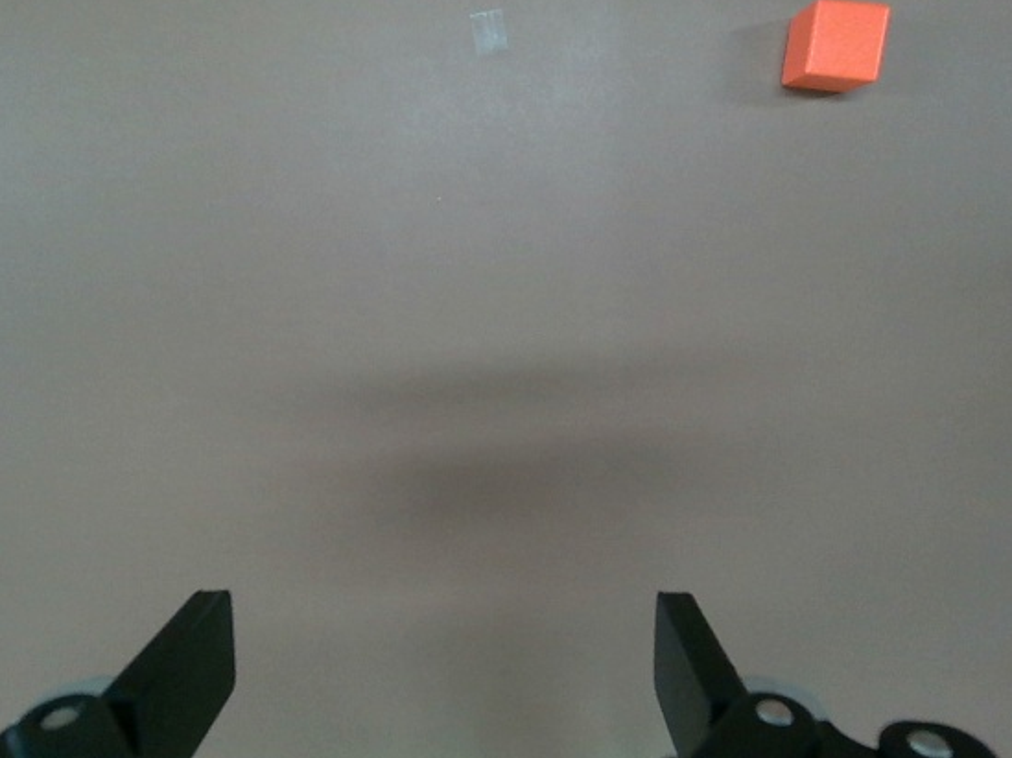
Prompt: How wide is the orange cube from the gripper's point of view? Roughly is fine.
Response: 6 cm

